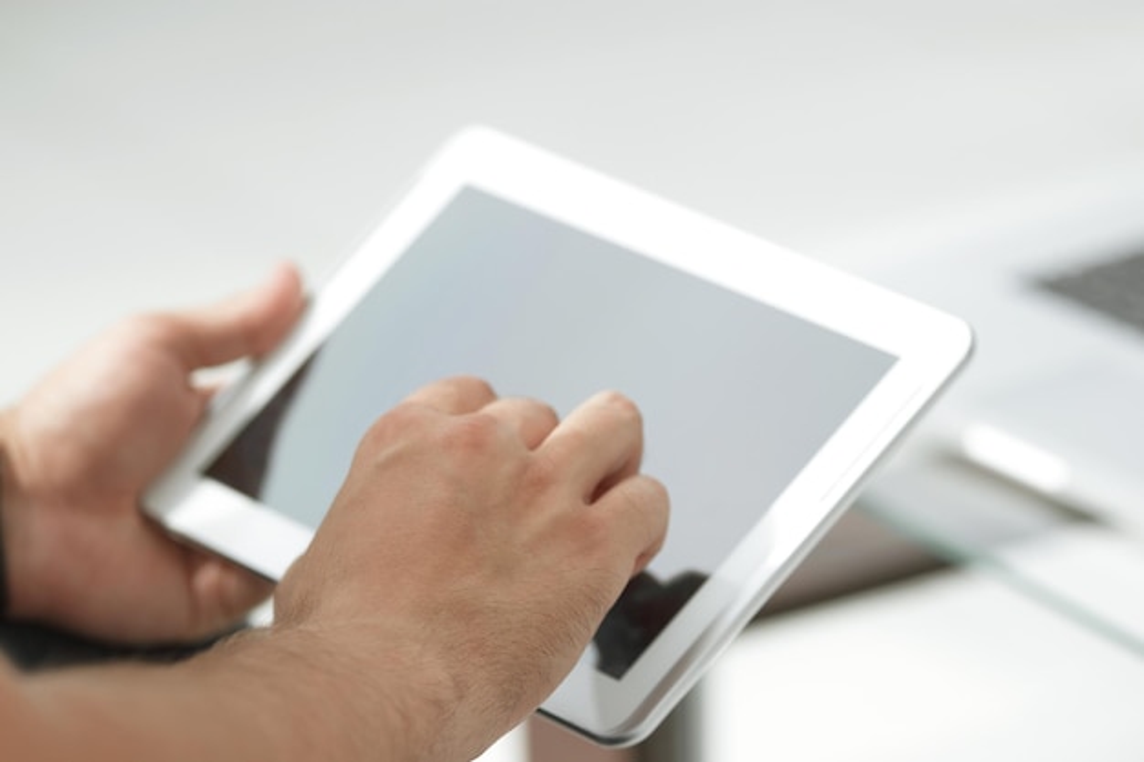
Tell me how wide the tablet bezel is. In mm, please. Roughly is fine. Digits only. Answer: 171
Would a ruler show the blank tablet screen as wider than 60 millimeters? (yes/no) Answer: yes
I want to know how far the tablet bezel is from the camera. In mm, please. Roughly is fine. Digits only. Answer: 847
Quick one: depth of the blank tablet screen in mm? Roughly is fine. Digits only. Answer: 832
